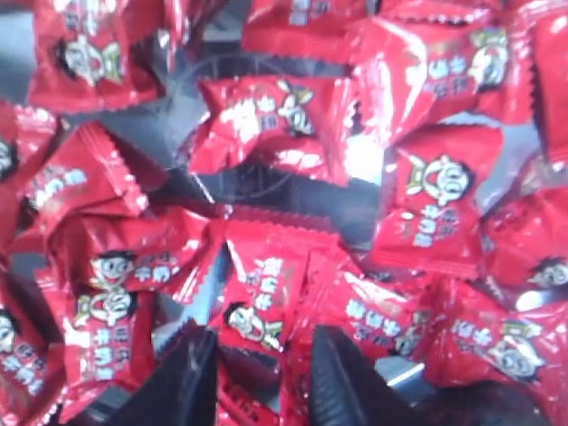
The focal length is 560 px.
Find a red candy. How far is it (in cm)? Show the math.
Position in the image: (427, 232)
Edge pixels: (423, 269), (450, 125)
Span in the image = sqrt((450 - 423)^2 + (269 - 125)^2) = 147 px
Physical span: about 3.8 cm
Depth = focal length * physical span / span in the image = 560 * 3.8 / 147 = 14.5 cm
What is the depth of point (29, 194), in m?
0.135
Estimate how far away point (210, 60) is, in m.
0.140
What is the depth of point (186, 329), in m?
0.158
